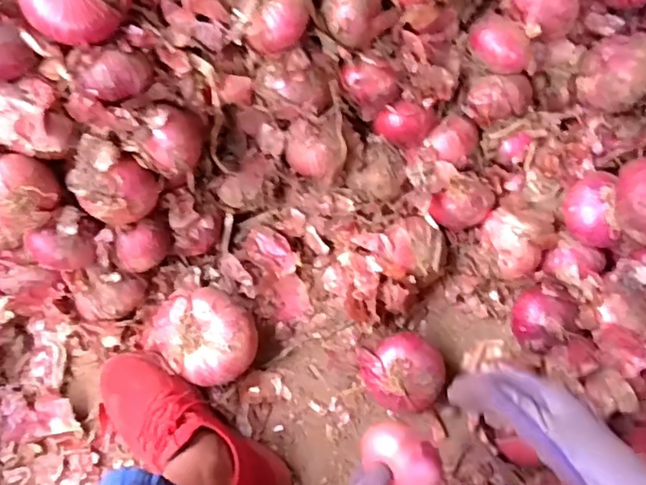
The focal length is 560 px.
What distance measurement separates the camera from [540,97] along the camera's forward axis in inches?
26.56

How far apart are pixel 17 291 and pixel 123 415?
0.18 meters

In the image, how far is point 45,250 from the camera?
2.036 feet

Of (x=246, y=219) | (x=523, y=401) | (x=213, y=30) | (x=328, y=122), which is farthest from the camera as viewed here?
(x=246, y=219)

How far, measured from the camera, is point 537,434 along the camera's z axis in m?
0.39

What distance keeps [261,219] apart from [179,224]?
3.68 inches

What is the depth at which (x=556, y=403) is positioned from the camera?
1.304ft

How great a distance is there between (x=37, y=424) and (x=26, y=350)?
90 mm

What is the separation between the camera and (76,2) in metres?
0.51

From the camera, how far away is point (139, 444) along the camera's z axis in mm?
602

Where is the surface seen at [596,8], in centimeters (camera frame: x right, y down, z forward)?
(31.9, -27.1, 63.6)

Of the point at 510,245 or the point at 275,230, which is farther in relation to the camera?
the point at 275,230

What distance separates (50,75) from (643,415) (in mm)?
679

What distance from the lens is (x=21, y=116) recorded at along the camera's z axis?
0.56m

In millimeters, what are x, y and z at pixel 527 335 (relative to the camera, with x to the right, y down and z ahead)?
(229, 103, 605)

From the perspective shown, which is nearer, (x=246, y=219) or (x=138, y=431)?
(x=138, y=431)

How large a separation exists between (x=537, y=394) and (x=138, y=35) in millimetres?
466

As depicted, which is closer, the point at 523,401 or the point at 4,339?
the point at 523,401

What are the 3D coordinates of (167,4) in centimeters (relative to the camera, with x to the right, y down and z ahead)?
(-14.6, -22.8, 56.8)

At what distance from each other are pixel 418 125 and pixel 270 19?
0.20 meters

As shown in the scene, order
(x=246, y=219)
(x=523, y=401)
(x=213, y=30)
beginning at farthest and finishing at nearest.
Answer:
(x=246, y=219) > (x=213, y=30) > (x=523, y=401)

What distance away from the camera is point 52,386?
68.3cm

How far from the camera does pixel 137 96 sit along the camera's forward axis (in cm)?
55.8
